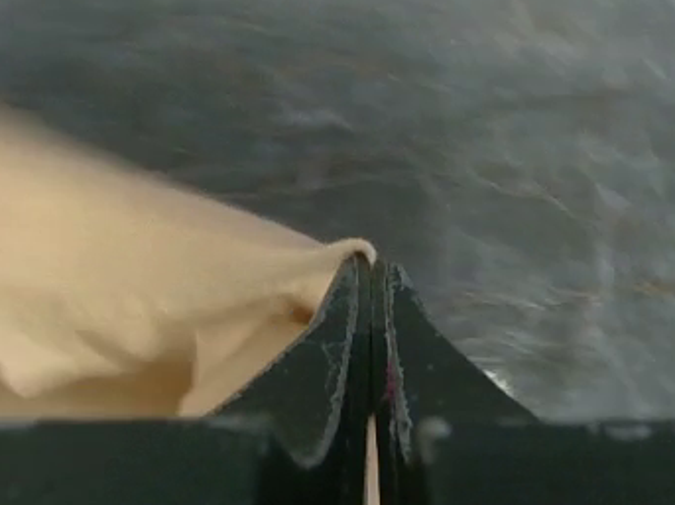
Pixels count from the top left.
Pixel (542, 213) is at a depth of 0.34 metres.
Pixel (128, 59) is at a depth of 0.36 metres.
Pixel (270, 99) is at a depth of 0.35 metres.
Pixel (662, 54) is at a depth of 0.34 metres.
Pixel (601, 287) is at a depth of 0.34 metres.
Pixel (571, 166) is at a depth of 0.34 metres.
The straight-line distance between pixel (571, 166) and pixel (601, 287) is 0.06 metres.
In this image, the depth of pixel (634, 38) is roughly 0.34 metres.
